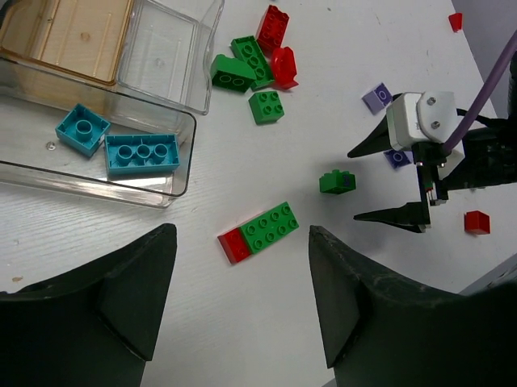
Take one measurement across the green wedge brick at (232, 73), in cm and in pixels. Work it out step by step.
Actual size ≈ 3.6 cm
Endpoints: (228, 89), (237, 59)
Apparent size = sqrt((237 - 228)^2 + (89 - 59)^2) = 31 px
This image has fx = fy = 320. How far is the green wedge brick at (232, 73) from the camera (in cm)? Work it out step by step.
Depth = focal length * actual size / apparent size = 320 * 3.6 / 31 = 37.2 cm
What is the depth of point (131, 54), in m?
0.331
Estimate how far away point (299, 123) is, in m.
0.415
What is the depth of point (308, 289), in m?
0.366
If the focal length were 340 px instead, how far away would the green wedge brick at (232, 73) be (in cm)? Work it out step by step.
Depth = focal length * actual size / apparent size = 340 * 3.6 / 31 = 39.5 cm
